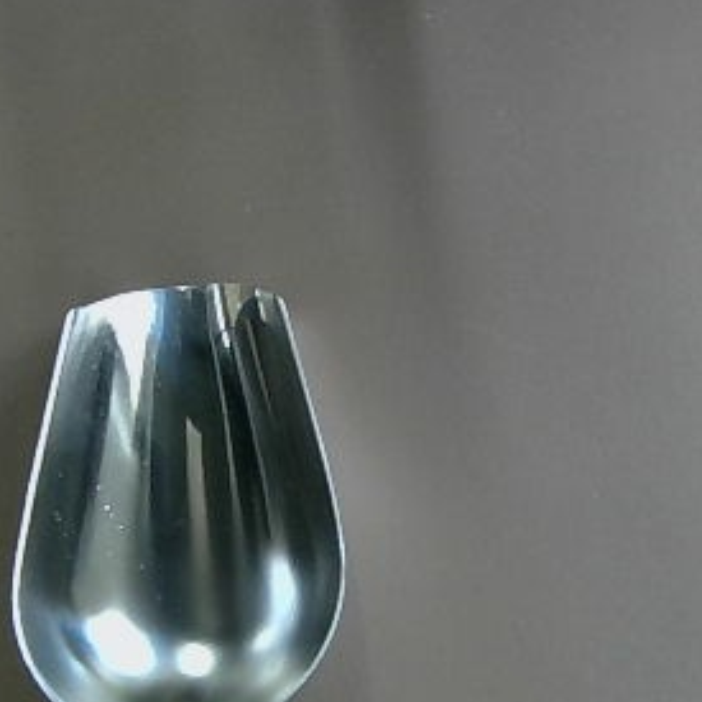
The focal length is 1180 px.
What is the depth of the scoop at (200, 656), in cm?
33.5
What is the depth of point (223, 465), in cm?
36.0
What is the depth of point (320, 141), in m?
0.394
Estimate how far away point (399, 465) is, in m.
0.380
